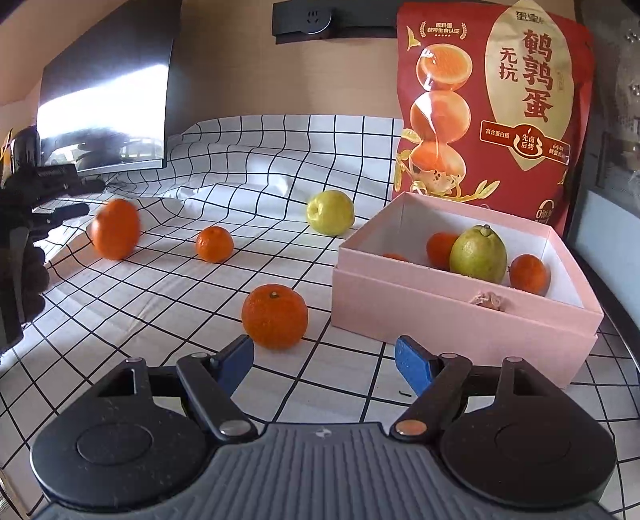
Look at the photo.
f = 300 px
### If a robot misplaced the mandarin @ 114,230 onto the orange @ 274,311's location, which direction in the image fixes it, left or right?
left

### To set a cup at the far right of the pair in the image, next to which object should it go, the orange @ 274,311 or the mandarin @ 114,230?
the orange

